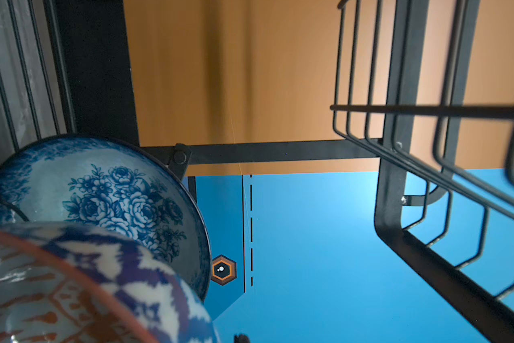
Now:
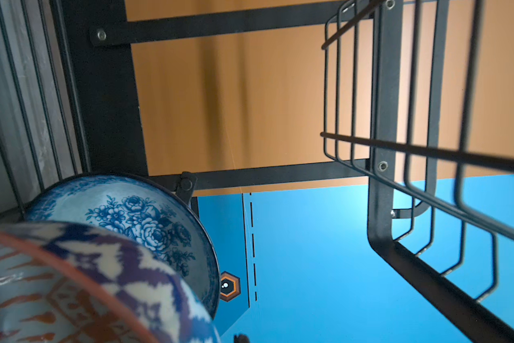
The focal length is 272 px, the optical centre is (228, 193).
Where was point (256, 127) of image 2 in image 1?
[261, 104]
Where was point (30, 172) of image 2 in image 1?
[7, 135]
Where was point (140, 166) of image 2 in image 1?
[130, 134]
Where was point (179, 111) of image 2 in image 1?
[179, 83]
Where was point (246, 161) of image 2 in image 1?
[248, 135]
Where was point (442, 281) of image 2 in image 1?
[456, 275]
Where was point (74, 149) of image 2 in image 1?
[59, 112]
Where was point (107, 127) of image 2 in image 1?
[95, 90]
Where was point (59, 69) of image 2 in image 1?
[43, 22]
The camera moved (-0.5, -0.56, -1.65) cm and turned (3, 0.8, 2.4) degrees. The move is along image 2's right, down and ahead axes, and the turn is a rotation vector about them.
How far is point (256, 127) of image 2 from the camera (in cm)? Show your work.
In image 1: (261, 104)
Lens distortion: small, but non-square pixels can throw off triangulation
Depth by eye ≈ 36.0 cm
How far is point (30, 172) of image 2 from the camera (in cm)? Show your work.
In image 1: (7, 135)
Lens distortion: small
Without the rotation = (7, 135) rotated by (-3, -0.8, -2.4) degrees = (1, 159)
Disparity in x = 1 - 30 = -29 px
Pixels from centre = 1 - 228 = -227 px
Depth = (focal length · move right - pixels from centre · move ahead) / disparity = (272 · (-0.5) - (-227) · (-1.65)) / (-29) = (-136 - 374.55) / (-29) = -510.55 / (-29) = 17.6 cm
